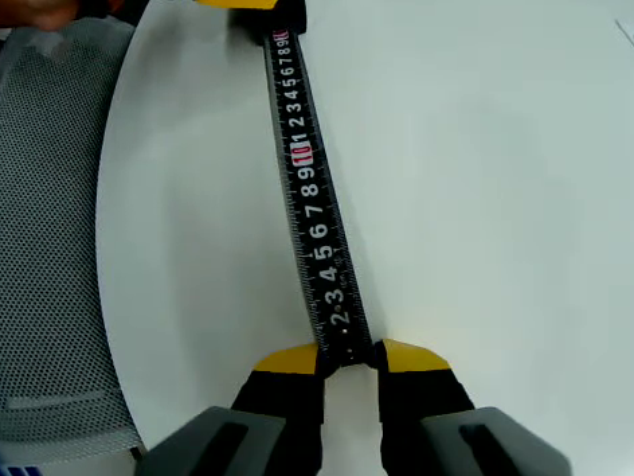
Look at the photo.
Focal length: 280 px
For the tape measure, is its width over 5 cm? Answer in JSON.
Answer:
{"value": false}
